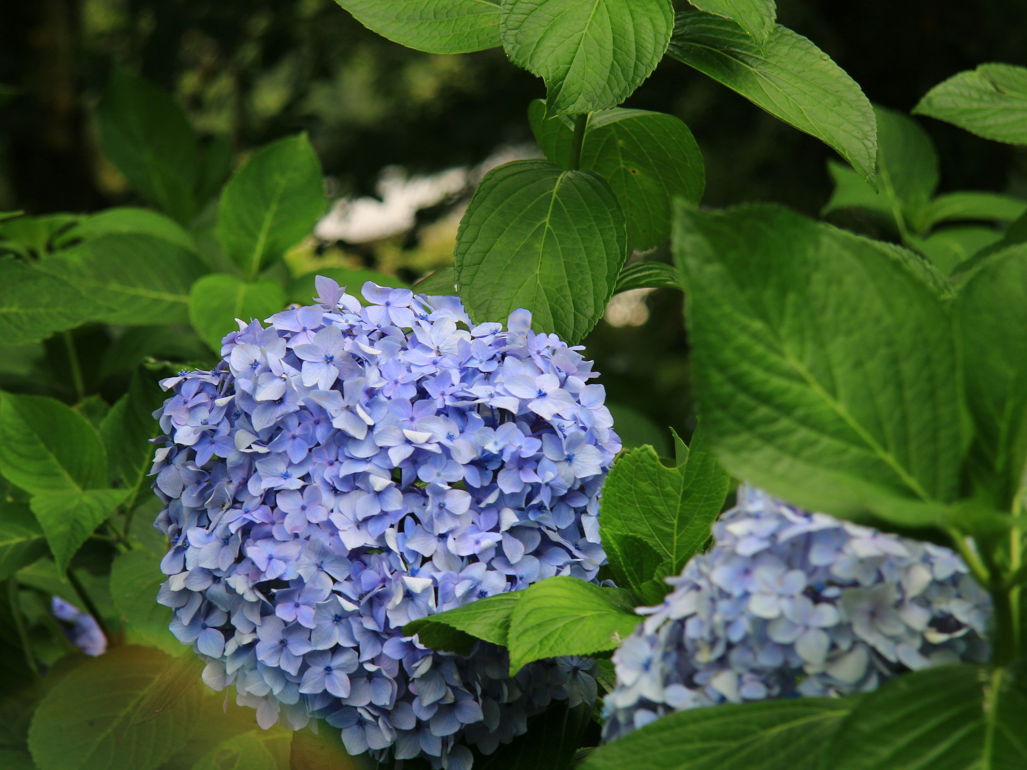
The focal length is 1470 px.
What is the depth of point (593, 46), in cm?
70.6
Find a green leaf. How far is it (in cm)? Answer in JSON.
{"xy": [820, 364], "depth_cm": 52.0}
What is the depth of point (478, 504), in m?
0.654
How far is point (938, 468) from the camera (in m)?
0.519
